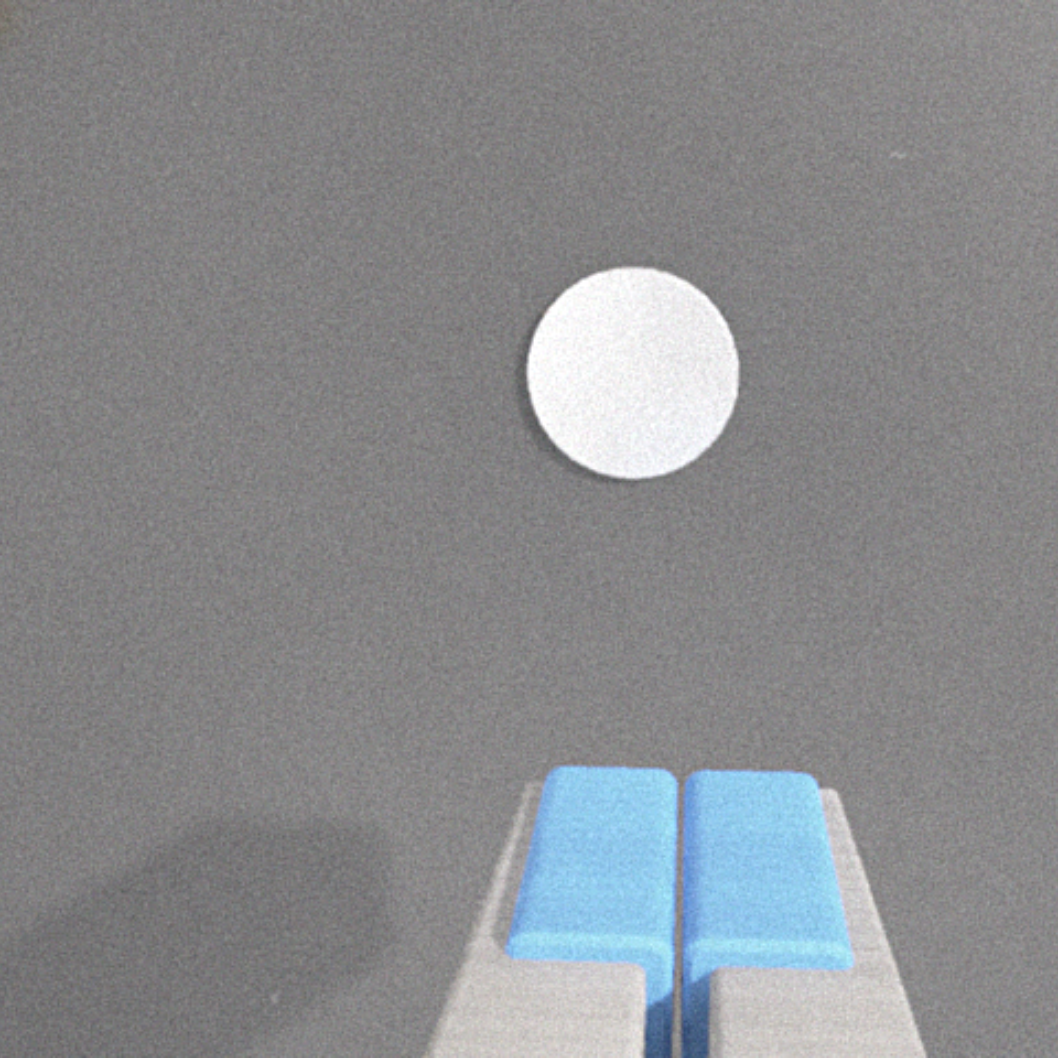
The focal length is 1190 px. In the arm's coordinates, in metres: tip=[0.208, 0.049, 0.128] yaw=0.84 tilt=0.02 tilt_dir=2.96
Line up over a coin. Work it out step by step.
Coin: pixel (633, 373)
Where the gripper would land: (687, 648)
Gap right in the image ≈ -0.007 m
Gap up in the image ≈ 0.033 m
Image right, in the arm's axes = (cos(yaw), sin(yaw)) = (cos(0.84), sin(0.84)) = (0.667, 0.745)
Image up, in the arm's axes = (-sin(yaw), cos(yaw)) = (-0.745, 0.667)
Move = gap right × image right + gap up × image up = -0.007 × (0.667, 0.745) + 0.033 × (-0.745, 0.667) = (-0.029, 0.017) m
Goal = tip + move = (0.208, 0.049) + (-0.029, 0.017) = (0.179, 0.066) m
Length of the move = √((-0.029)² + 0.017²) = 0.034 m
Lined up before moving (within 0.02 m)? 0.034 ≥ 0.02, so no
